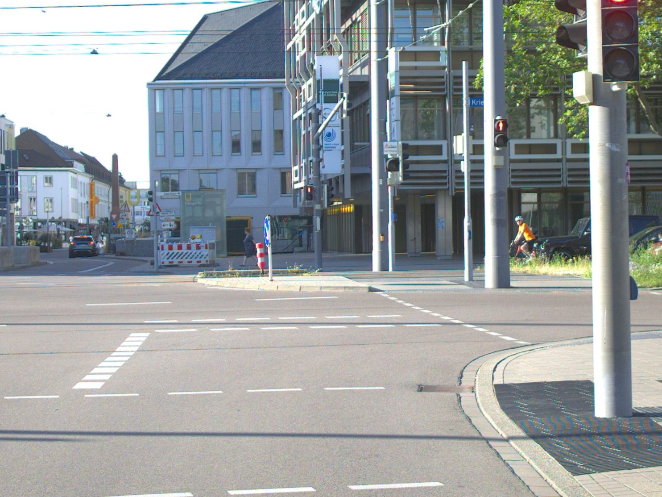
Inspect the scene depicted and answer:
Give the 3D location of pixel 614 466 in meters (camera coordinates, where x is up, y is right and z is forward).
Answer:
(-1.31, 1.73, 9.33)

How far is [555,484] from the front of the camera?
8950mm

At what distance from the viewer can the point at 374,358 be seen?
1639 cm

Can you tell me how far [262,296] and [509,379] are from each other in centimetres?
1364

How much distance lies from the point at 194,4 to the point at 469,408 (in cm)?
2624

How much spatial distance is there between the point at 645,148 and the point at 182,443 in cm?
5973

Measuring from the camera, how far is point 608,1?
5839 centimetres

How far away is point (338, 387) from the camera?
45.0ft

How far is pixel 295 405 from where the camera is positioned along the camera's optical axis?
12.6 meters

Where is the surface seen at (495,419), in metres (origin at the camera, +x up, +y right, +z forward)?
(-1.28, 1.25, 11.63)

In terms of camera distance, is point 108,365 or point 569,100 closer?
point 108,365

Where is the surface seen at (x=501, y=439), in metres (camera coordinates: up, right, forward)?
(-1.32, 1.19, 10.68)

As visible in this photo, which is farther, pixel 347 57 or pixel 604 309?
pixel 347 57

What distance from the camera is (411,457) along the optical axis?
9736 mm

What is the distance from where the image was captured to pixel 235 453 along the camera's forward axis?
9.90 meters

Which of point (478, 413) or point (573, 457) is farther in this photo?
point (478, 413)

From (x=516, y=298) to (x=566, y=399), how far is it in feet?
45.7

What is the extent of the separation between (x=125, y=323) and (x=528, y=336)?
19.8 ft

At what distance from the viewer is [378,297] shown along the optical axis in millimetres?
27228

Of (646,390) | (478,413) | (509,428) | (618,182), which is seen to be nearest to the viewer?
(509,428)

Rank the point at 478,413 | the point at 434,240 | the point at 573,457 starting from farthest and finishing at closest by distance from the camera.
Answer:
the point at 434,240, the point at 478,413, the point at 573,457

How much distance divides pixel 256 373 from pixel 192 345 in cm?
365

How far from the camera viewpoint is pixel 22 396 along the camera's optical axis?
13.0 m
